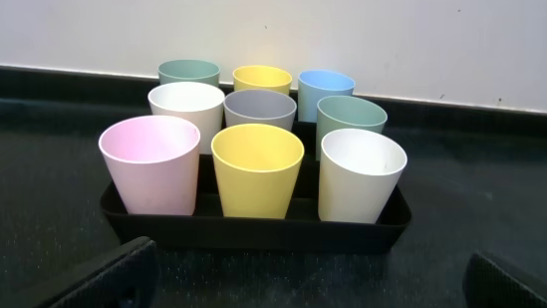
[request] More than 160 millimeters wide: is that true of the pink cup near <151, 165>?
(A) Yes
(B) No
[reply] (B)
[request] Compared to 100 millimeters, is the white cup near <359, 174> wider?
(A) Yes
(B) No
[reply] (B)
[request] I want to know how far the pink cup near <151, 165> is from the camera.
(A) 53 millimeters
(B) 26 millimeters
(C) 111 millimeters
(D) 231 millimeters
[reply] (D)
